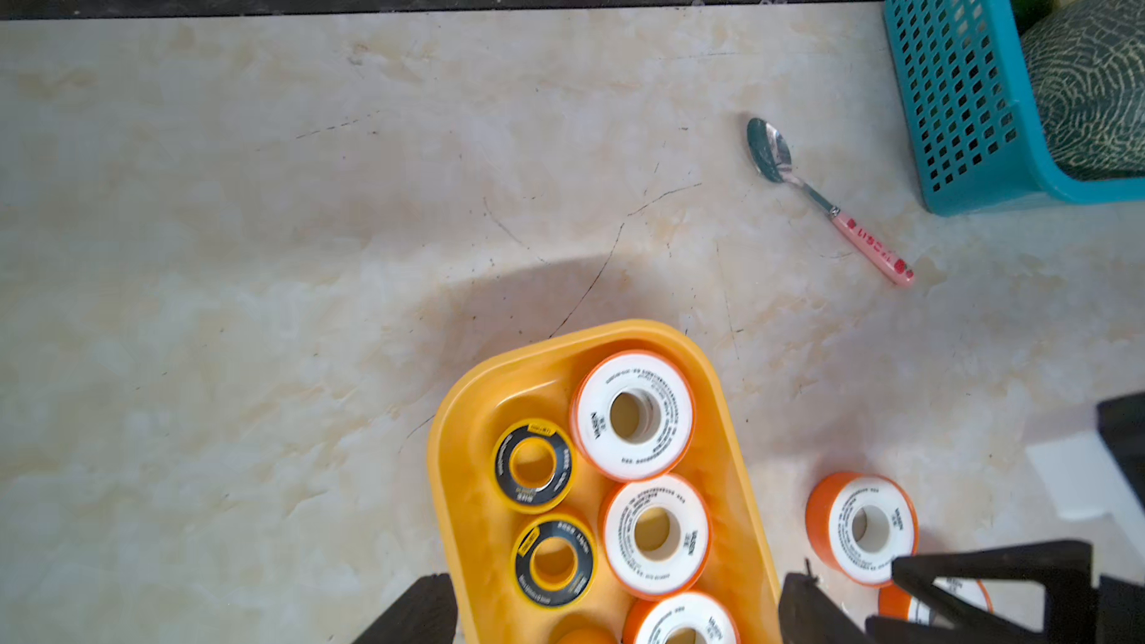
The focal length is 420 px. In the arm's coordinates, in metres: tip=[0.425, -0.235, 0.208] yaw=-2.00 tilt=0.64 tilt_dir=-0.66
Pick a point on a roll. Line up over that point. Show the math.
Roll: at (633, 404)
Going straight down, the gripper lands at: (560, 497)
Error right in the picture ~ 0.045 m
Error up in the picture ~ 0.053 m
Picture right, in the arm's axes = (cos(yaw), sin(yaw)) = (cos(-2.00), sin(-2.00)) = (-0.416, -0.909)
Picture up, in the arm's axes = (-sin(yaw), cos(yaw)) = (0.909, -0.416)
Move = error right * picture right + error up * picture up = 0.045 * (-0.416, -0.909) + 0.053 * (0.909, -0.416) = (0.029, -0.063) m
Target = tip + move = (0.425, -0.235) + (0.029, -0.063) = (0.454, -0.298) m
Distance to move = sqrt(0.029**2 + (-0.063)**2) = 0.069 m
Lined up before the move (within 0.02 m)? 0.069 >= 0.02, so no
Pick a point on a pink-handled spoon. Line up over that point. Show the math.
Pink-handled spoon: at (767, 145)
Going straight down, the gripper lands at: (560, 497)
Error right in the picture ~ 0.154 m
Error up in the picture ~ 0.238 m
Picture right, in the arm's axes = (cos(yaw), sin(yaw)) = (cos(-2.00), sin(-2.00)) = (-0.416, -0.909)
Picture up, in the arm's axes = (-sin(yaw), cos(yaw)) = (0.909, -0.416)
Move = error right * picture right + error up * picture up = 0.154 * (-0.416, -0.909) + 0.238 * (0.909, -0.416) = (0.152, -0.239) m
Target = tip + move = (0.425, -0.235) + (0.152, -0.239) = (0.577, -0.474) m
Distance to move = sqrt(0.152**2 + (-0.239)**2) = 0.283 m
Lined up before the move (within 0.02 m)? 0.283 >= 0.02, so no
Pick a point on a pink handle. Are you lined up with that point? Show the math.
Pink handle: at (881, 255)
Going straight down, the gripper lands at: (560, 497)
Error right in the picture ~ 0.248 m
Error up in the picture ~ 0.163 m
Picture right, in the arm's axes = (cos(yaw), sin(yaw)) = (cos(-2.00), sin(-2.00)) = (-0.416, -0.909)
Picture up, in the arm's axes = (-sin(yaw), cos(yaw)) = (0.909, -0.416)
Move = error right * picture right + error up * picture up = 0.248 * (-0.416, -0.909) + 0.163 * (0.909, -0.416) = (0.045, -0.293) m
Target = tip + move = (0.425, -0.235) + (0.045, -0.293) = (0.470, -0.528) m
Distance to move = sqrt(0.045**2 + (-0.293)**2) = 0.296 m
Lined up (within 0.02 m)? 0.296 >= 0.02, so no
